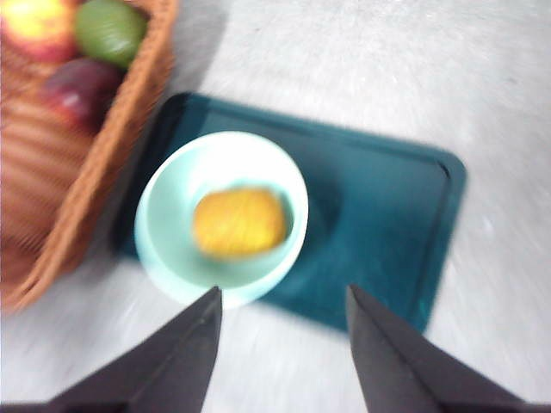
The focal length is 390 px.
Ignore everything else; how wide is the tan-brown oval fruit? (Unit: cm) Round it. 7
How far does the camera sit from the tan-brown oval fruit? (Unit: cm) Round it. 27
